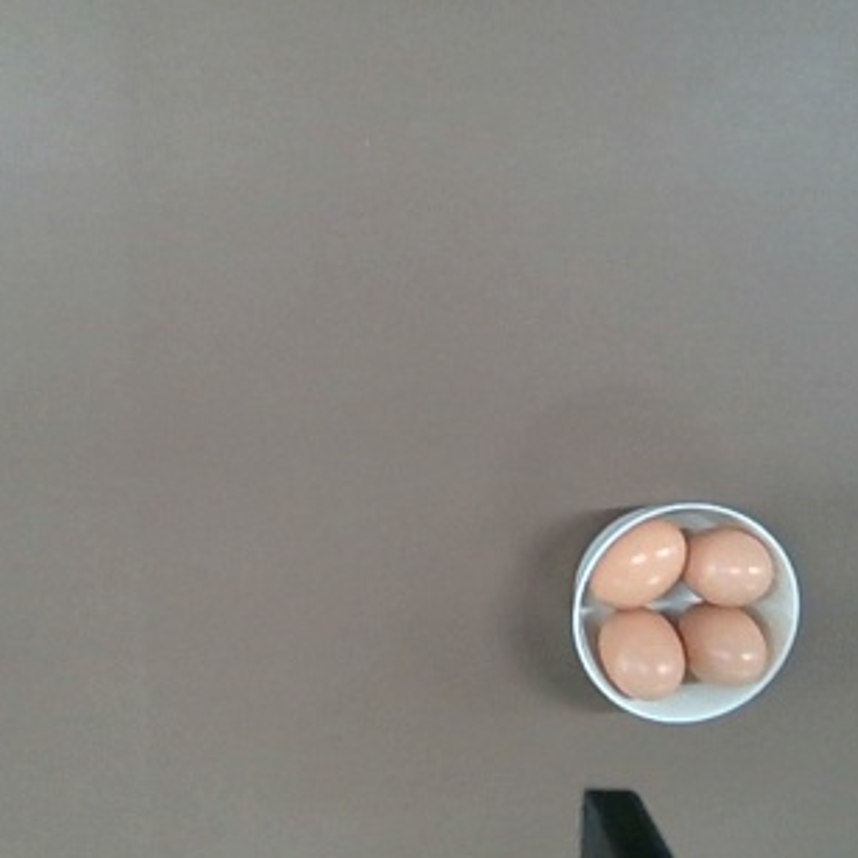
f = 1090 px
Q: If both were moved onto an empty tray, which would take up more of its surface, the egg near (638,644) or the white bowl near (775,610)?
[A] the white bowl [B] the egg
A: A
Q: Would it be a mistake to say the white bowl near (775,610) is bigger than the egg near (638,644)?
[A] yes [B] no
A: B
